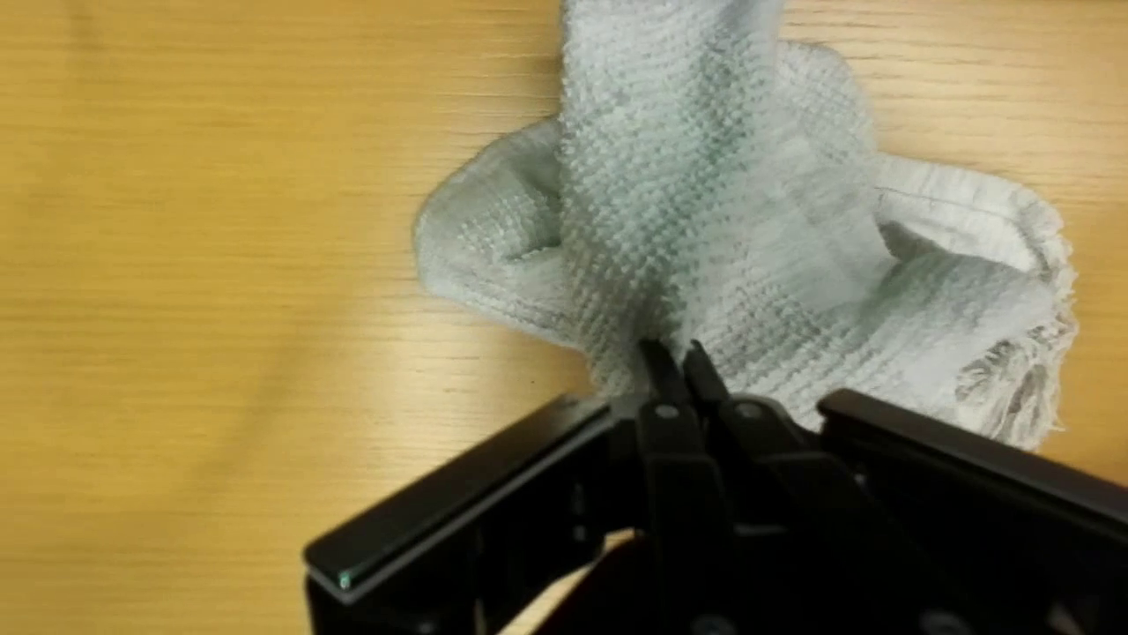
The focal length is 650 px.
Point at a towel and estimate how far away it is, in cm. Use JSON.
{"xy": [694, 212], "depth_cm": 18.9}
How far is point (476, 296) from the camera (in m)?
0.259
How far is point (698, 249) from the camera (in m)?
0.184
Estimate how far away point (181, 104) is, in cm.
26.0
